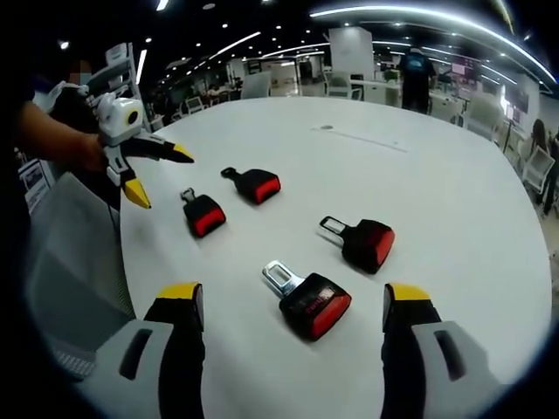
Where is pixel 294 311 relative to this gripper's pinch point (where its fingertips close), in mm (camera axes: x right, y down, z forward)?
(3, 26, 11)

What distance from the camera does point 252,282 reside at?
0.618 ft

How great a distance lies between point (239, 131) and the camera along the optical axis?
2.146ft

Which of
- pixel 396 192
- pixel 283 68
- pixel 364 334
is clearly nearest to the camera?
pixel 364 334

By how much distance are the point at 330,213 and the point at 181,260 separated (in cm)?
22.2

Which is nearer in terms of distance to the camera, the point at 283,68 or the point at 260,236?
the point at 260,236

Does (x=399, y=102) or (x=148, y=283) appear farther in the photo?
(x=399, y=102)

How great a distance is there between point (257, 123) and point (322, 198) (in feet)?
1.87

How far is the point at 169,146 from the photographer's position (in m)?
0.27

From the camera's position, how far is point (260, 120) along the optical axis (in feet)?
2.47

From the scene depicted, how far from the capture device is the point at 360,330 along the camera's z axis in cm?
13.2

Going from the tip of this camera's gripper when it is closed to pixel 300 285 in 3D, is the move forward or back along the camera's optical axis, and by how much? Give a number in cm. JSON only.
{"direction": "forward", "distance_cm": 3.0}

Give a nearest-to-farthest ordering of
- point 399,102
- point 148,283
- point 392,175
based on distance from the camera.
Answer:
1. point 148,283
2. point 392,175
3. point 399,102

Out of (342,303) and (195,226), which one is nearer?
(342,303)

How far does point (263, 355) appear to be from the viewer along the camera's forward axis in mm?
125

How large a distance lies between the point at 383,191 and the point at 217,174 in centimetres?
34.2

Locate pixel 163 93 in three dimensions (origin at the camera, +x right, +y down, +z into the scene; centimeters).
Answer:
(-396.6, -364.3, 420.4)

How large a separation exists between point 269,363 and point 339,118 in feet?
2.49

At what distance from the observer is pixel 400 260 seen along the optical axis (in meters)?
0.18

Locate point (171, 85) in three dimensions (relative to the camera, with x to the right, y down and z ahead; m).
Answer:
(-3.856, -4.081, 4.355)

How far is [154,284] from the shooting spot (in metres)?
0.19

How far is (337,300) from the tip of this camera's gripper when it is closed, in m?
0.04

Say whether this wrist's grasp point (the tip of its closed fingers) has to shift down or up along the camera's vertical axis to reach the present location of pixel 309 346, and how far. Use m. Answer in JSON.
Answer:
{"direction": "down", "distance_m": 0.063}

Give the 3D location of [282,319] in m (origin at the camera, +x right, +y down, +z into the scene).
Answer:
(-0.003, 0.109, 0.152)

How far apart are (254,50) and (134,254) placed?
6978mm

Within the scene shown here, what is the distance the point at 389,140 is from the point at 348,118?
265 millimetres

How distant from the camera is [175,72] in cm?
423.1
